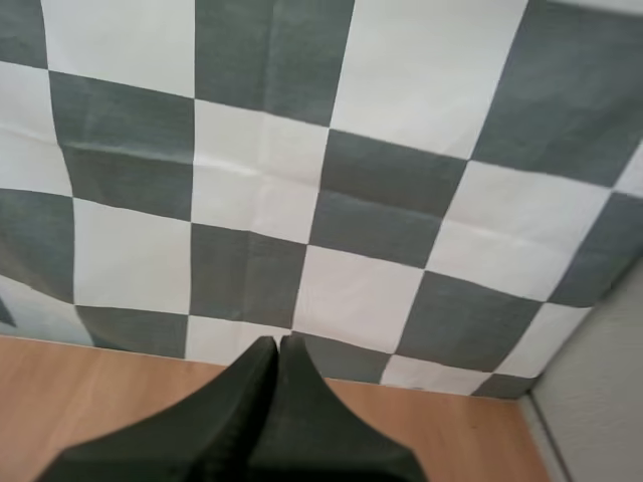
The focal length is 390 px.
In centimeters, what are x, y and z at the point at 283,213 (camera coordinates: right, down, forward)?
(-5.1, -4.0, 49.3)

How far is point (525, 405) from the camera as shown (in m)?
0.634

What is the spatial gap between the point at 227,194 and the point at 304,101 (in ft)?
0.495

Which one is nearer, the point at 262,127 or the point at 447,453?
the point at 262,127

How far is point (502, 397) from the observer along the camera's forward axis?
25.26 inches

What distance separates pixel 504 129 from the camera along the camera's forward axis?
0.400 metres

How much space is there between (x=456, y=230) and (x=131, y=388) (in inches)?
19.51

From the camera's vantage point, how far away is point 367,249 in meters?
0.504

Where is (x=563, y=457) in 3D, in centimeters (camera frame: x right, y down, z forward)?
(34.2, 30.4, 55.2)

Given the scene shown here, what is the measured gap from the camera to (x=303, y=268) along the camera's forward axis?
0.530 m

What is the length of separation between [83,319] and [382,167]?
48.9cm

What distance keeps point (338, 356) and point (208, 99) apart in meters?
0.405

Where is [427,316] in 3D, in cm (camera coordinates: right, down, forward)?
(14.4, 10.0, 54.3)

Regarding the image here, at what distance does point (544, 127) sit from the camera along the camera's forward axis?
39.3 cm

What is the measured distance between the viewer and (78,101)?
43.1cm

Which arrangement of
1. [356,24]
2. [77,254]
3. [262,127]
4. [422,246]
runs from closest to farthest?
[356,24], [262,127], [422,246], [77,254]

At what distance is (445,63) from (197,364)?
529 millimetres

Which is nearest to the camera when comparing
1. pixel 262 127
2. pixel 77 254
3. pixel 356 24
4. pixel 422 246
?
pixel 356 24

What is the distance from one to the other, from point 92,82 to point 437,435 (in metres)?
0.649

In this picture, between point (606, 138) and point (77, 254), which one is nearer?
point (606, 138)

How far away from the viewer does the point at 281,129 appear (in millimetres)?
438

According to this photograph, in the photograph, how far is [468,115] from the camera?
0.400 m

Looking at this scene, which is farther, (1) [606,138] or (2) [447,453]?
(2) [447,453]
